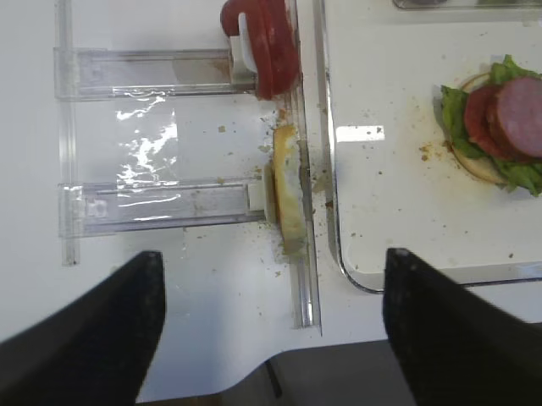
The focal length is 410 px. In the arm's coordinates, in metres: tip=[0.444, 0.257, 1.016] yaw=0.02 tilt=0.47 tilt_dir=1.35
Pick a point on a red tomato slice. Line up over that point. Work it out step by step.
Red tomato slice: at (269, 30)
Spot straight below the gripper: (240, 242)
Gap right in the picture ≈ 0.018 m
Gap up in the picture ≈ 0.143 m
Picture right, in the arm's axes = (cos(yaw), sin(yaw)) = (cos(0.02), sin(0.02)) = (1.000, 0.020)
Picture up, in the arm's axes = (-sin(yaw), cos(yaw)) = (-0.020, 1.000)
Move = gap right × picture right + gap up × picture up = 0.018 × (1.000, 0.020) + 0.143 × (-0.020, 1.000) = (0.015, 0.143) m
Target = tip + move = (0.444, 0.257) + (0.015, 0.143) = (0.459, 0.400) m
Distance to move = √(0.015² + 0.143²) = 0.144 m
Lined up already (within 0.02 m)? 0.144 ≥ 0.02, so no
